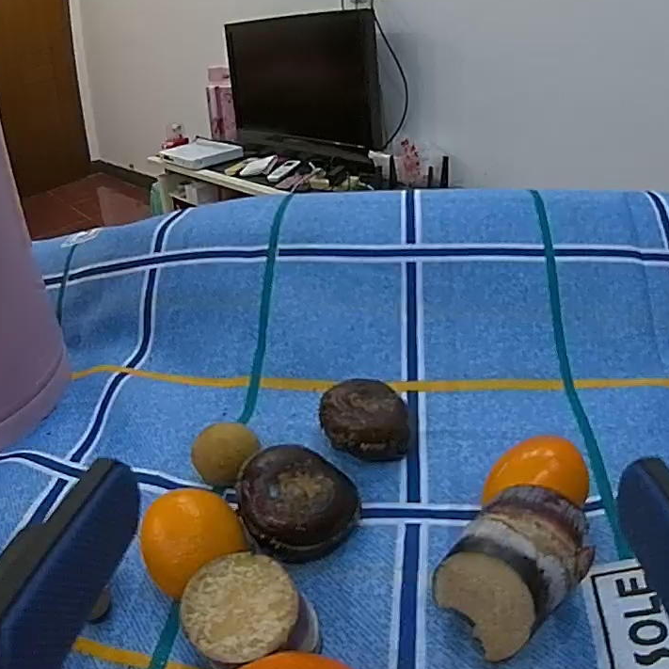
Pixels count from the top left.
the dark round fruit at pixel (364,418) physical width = 3.7 centimeters
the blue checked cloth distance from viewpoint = 31.7 centimeters
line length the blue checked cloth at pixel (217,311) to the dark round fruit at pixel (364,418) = 12.7 centimeters
